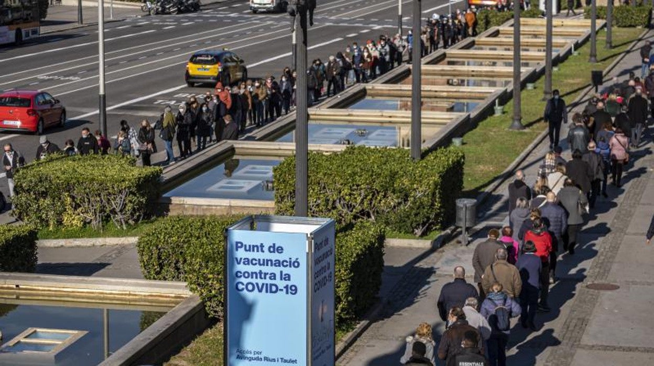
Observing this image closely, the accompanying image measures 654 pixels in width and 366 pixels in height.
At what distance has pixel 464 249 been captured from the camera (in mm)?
24406

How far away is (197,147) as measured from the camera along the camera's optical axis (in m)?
35.3

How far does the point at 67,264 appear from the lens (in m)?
24.3

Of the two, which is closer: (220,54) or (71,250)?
(71,250)

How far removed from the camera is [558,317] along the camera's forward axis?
20000 mm

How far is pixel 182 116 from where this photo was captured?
34.4 metres

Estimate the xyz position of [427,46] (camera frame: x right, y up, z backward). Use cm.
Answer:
(446, 604, -5731)

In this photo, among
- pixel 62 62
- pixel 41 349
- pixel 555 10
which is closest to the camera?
pixel 41 349

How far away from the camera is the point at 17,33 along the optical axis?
66.2m

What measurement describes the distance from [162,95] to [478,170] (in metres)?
19.6

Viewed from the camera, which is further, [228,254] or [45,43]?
[45,43]

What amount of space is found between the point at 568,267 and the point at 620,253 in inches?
57.5

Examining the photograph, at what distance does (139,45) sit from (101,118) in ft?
105

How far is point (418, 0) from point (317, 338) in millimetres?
12102

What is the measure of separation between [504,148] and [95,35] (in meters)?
41.0

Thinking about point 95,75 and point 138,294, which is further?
point 95,75

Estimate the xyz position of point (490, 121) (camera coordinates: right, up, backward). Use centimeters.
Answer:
(497, 187, -3931)

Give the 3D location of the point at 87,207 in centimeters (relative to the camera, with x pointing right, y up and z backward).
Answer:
(-488, -50, -2638)

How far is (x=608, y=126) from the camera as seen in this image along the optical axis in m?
28.6

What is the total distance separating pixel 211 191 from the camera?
94.9 feet

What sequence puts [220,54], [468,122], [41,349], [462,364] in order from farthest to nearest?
[220,54] > [468,122] > [41,349] > [462,364]

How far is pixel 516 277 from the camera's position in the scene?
59.4 ft

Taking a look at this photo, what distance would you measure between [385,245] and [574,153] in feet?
15.1
